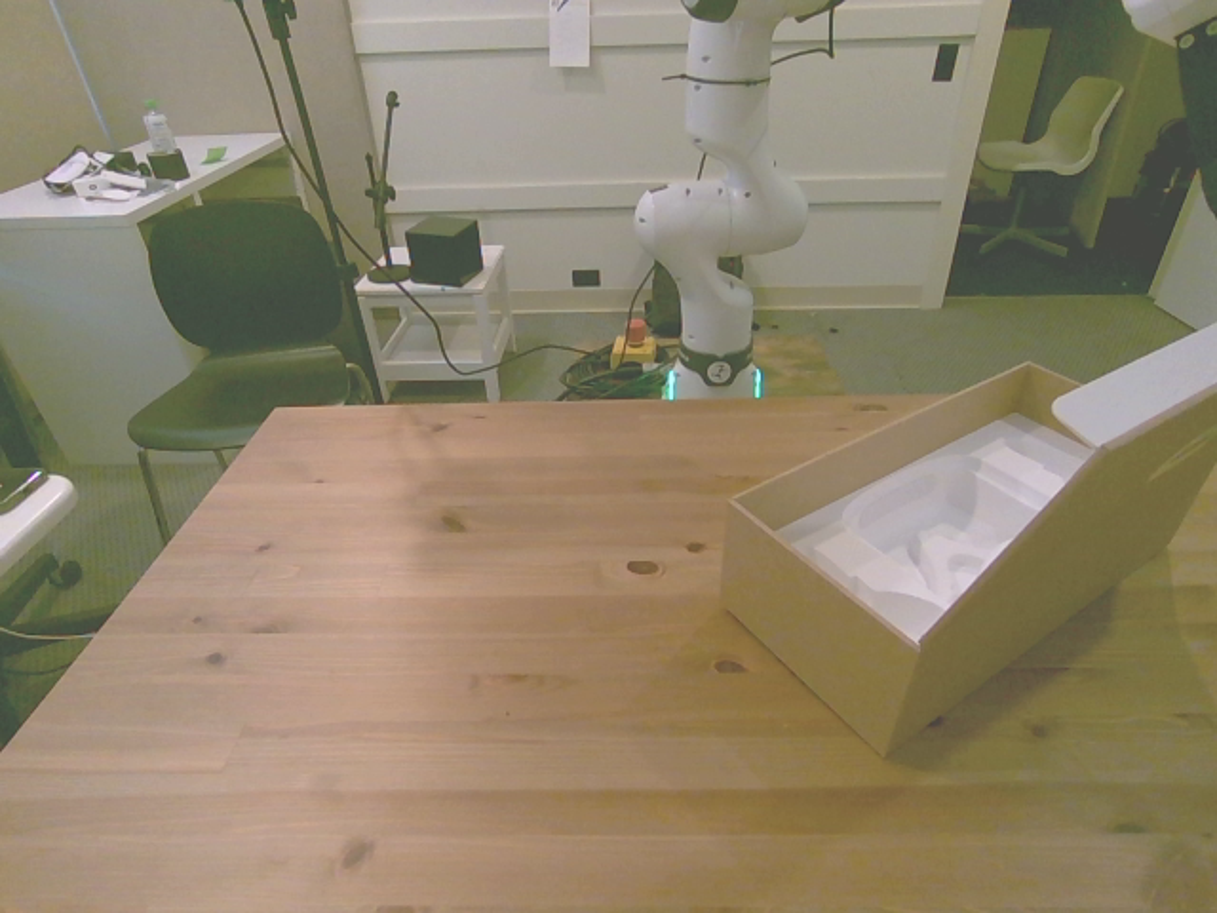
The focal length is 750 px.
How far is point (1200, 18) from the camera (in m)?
0.387
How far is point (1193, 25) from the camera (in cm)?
39.3
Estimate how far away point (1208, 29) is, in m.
0.391
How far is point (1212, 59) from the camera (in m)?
0.393
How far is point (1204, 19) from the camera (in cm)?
38.8
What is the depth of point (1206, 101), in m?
0.399
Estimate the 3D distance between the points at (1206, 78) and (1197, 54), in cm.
1.4
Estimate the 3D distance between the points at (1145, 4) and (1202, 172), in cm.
9.4
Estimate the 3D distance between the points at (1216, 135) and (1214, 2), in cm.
6.5
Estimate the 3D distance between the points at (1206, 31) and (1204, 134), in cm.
5.1
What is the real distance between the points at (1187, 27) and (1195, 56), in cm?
1.5
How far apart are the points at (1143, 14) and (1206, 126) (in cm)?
6.9
